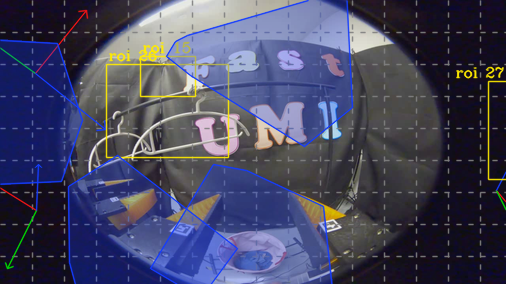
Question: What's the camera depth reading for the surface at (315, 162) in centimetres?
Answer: Roughly 79.9 cm.

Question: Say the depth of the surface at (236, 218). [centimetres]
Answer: Approximately 88.1 cm.

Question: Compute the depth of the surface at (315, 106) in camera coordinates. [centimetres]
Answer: The camera is 74.7 cm from the surface at (315, 106).

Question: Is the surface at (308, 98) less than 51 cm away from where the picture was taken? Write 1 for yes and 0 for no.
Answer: 0

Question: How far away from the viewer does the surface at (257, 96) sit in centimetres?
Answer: 75.2 cm.

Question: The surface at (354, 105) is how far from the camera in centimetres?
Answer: Roughly 71.1 cm from the viewpoint.

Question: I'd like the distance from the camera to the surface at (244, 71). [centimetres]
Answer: It's about 73.6 cm away.

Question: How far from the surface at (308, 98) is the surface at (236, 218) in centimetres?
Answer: It's about 118.0 cm.

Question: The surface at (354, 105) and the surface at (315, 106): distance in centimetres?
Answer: The distance is about 38.1 cm.

